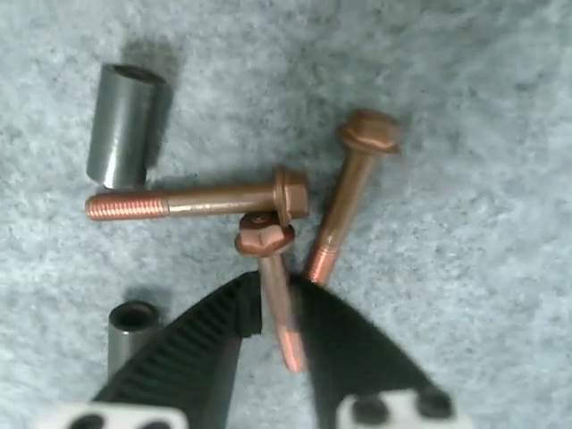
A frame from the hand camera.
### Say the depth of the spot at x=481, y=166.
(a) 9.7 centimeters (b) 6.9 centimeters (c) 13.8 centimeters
c

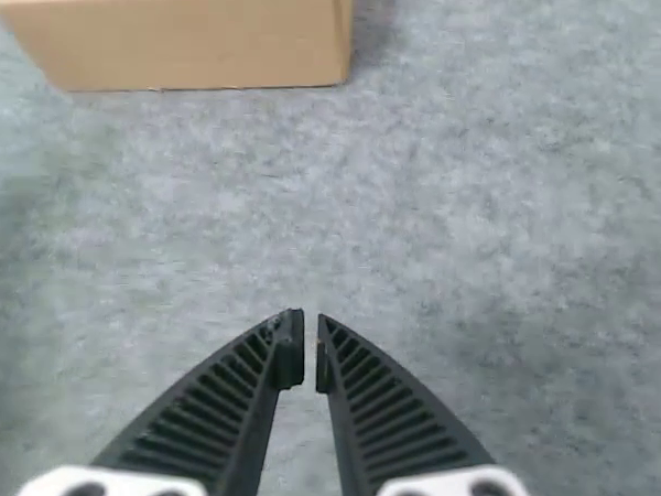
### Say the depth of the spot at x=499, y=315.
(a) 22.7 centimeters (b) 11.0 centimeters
a

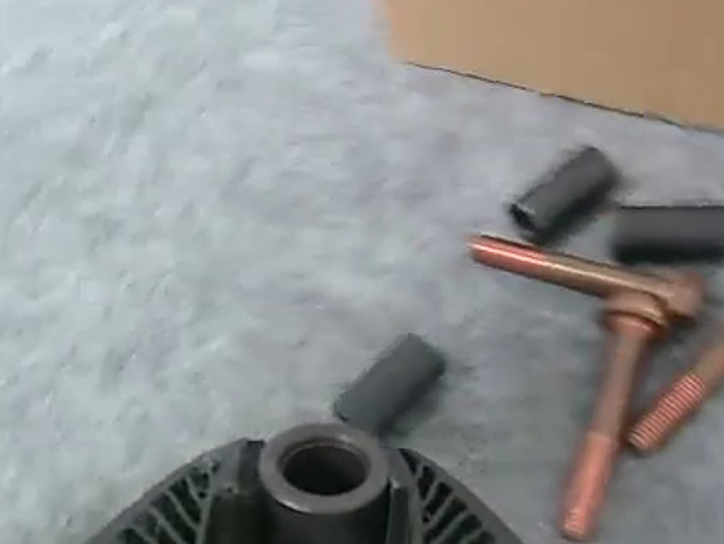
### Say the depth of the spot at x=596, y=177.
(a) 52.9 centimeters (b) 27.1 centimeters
b

